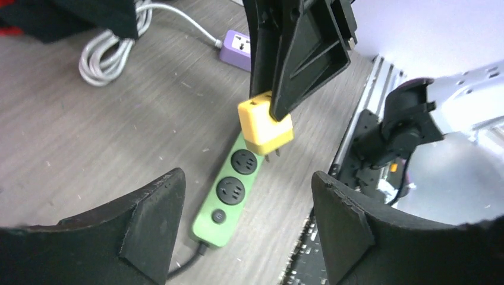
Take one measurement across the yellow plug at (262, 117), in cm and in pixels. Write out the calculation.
Actual size ≈ 4.9 cm
Opposite edges: (254, 97), (276, 149)
Size in pixels = √((276 - 254)² + (149 - 97)²) = 56 px
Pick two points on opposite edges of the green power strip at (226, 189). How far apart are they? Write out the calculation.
Actual size ≈ 4.5 cm
Opposite edges: (213, 183), (246, 199)
Size in pixels = √((246 - 213)² + (199 - 183)²) = 37 px
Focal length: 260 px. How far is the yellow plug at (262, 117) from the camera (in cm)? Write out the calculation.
Distance = focal length · actual size / size in pixels = 260 · 4.9 / 56 = 22.8 cm
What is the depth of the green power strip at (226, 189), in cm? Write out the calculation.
Distance = focal length · actual size / size in pixels = 260 · 4.5 / 37 = 31.6 cm
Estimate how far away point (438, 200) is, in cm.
47.7
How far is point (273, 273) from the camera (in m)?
0.32
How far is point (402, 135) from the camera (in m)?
0.35
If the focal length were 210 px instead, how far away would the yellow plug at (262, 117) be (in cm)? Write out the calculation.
Distance = focal length · actual size / size in pixels = 210 · 4.9 / 56 = 18.4 cm
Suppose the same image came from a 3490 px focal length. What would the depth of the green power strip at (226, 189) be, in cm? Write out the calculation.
Distance = focal length · actual size / size in pixels = 3490 · 4.5 / 37 = 424.5 cm
